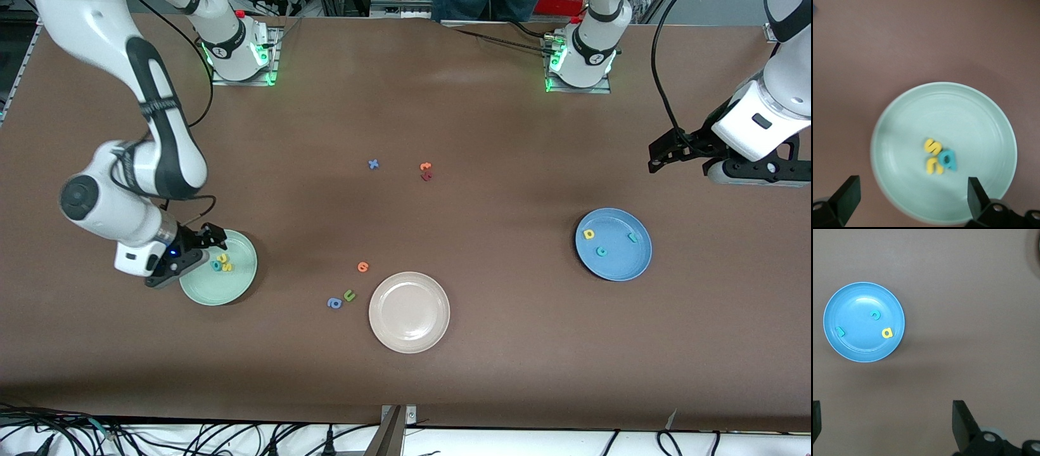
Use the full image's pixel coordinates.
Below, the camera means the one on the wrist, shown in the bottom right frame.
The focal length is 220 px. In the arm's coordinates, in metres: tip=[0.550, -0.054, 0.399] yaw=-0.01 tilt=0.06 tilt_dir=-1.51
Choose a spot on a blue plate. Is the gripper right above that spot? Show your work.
Blue plate: at (860, 303)
Where the gripper would land: (896, 321)
Offset right in the picture ≈ -0.090 m
Offset up in the picture ≈ 0.047 m
Picture right, in the arm's axes = (cos(yaw), sin(yaw)) = (cos(-0.01), sin(-0.01)) = (1.000, -0.010)
Picture up, in the arm's axes = (-sin(yaw), cos(yaw)) = (0.010, 1.000)
Move = offset right × picture right + offset up × picture up = -0.090 × (1.000, -0.010) + 0.047 × (0.010, 1.000) = (-0.090, 0.048) m
New position = tip + move = (0.550, -0.054) + (-0.090, 0.048) = (0.460, -0.006) m
Distance to move = √((-0.090)² + 0.048²) = 0.102 m
Lined up (within 0.02 m)? 0.102 ≥ 0.02, so no
